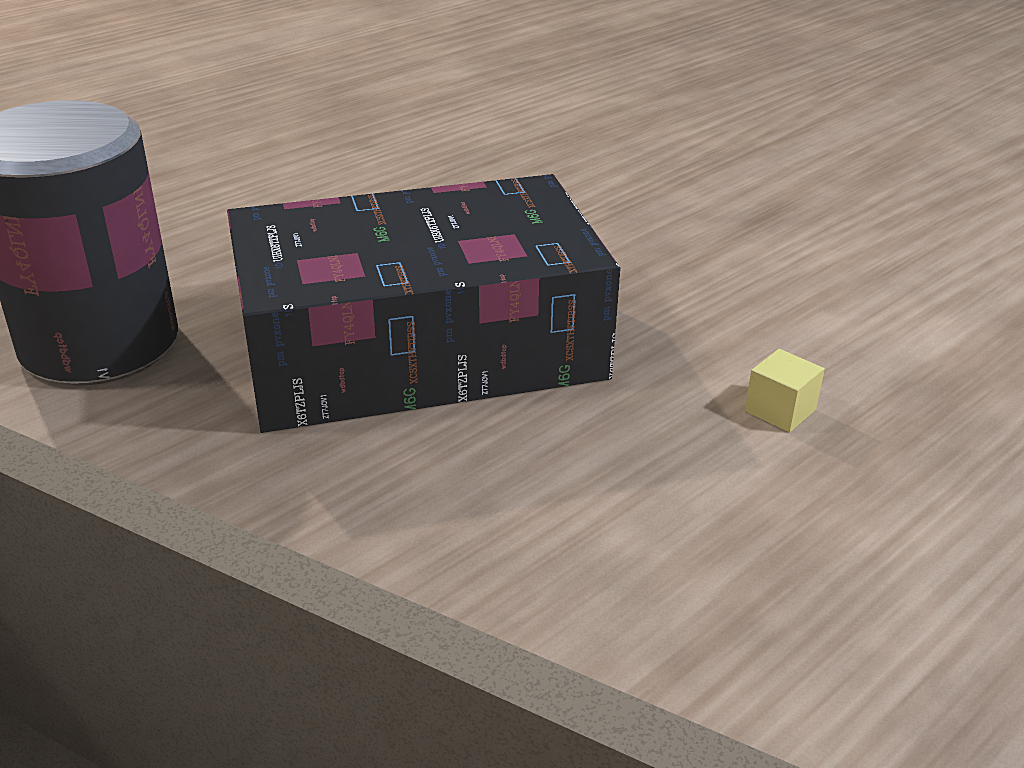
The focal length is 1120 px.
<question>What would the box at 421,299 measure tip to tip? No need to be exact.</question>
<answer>16 centimetres.</answer>
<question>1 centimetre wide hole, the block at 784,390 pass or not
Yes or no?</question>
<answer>No.</answer>
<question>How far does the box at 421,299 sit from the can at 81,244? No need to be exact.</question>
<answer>14 centimetres.</answer>
